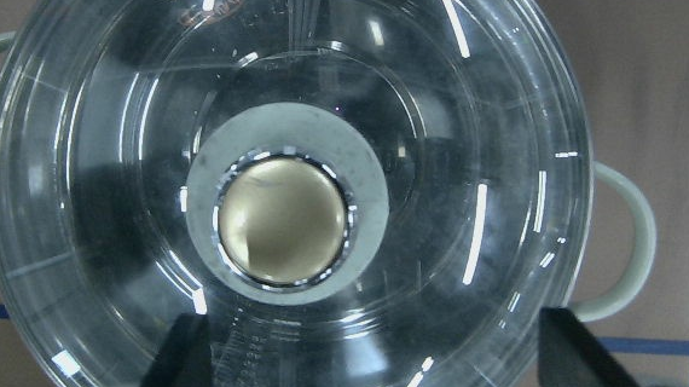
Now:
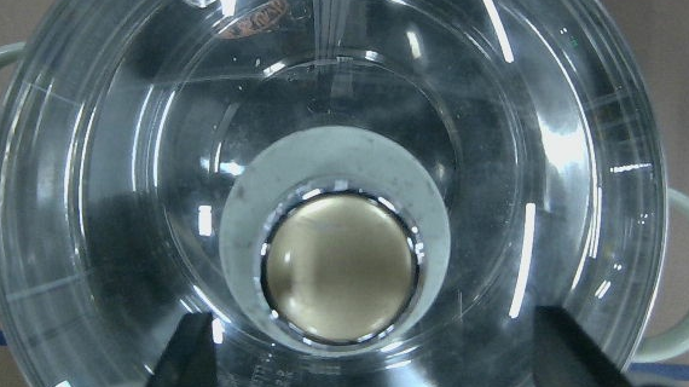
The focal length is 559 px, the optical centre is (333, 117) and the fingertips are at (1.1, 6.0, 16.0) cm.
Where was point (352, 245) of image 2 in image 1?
[292, 201]
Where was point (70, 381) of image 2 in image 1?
[69, 351]
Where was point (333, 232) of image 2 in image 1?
[276, 189]
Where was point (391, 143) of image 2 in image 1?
[335, 117]
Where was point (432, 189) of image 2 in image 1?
[371, 158]
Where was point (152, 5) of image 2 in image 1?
out of view
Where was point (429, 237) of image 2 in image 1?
[369, 200]
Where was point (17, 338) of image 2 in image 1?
[19, 312]
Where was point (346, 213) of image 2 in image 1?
[288, 173]
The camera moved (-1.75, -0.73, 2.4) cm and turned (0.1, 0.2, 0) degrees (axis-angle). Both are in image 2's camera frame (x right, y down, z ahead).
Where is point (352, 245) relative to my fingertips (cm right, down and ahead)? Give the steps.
Same point in image 1: (292, 201)
Lens distortion: small
Without the rotation = (292, 201) rotated by (-0.1, -0.2, 0) degrees = (290, 202)
Disparity in x = 290 - 352 = -62 px
Pixels from centre = 290 - 333 = -43 px
Depth = (focal length * move right - pixels from centre * move ahead) / disparity = (559 * (-1.75) - (-43) * 2.4) / (-62) = (-978.25 - (-103.2)) / (-62) = -875.05 / (-62) = 14.1 cm
Right of the camera = (x - centre x) * depth / focal length = (352 - 333) * 14.1 / 559 = 0.5 cm
Down from the camera = (y - centre y) * depth / focal length = (245 - 117) * 14.1 / 559 = 3.2 cm
Offset = (right, down, depth) - fingertips = (0.5, 3.2, 14.1) - (1.1, 6.0, 16.0) = (-0.6, -2.8, -1.9) cm
Between the fingers? no
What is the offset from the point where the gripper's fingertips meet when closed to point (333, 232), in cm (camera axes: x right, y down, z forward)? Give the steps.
Same point in image 1: (276, 189)
Lens distortion: small
Without the rotation = (276, 189) rotated by (-0.1, -0.2, 0) degrees = (274, 190)
Disparity in x = 274 - 333 = -59 px
Pixels from centre = 274 - 333 = -59 px
Depth = (focal length * move right - pixels from centre * move ahead) / disparity = (559 * (-1.75) - (-59) * 2.4) / (-59) = (-978.25 - (-141.6)) / (-59) = -836.65 / (-59) = 14.2 cm
Right of the camera = (x - centre x) * depth / focal length = (333 - 333) * 14.2 / 559 = 0.0 cm
Down from the camera = (y - centre y) * depth / focal length = (232 - 117) * 14.2 / 559 = 2.9 cm
Offset = (right, down, depth) - fingertips = (0.0, 2.9, 14.2) - (1.1, 6.0, 16.0) = (-1.1, -3.1, -1.8) cm
Between the fingers? no
